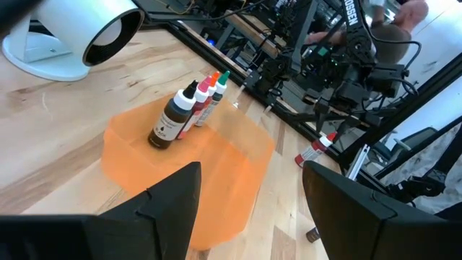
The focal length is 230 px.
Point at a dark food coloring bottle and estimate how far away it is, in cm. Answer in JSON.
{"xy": [175, 115], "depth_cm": 32.4}
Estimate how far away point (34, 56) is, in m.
0.324
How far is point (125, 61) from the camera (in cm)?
48.8
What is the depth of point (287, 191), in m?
0.501
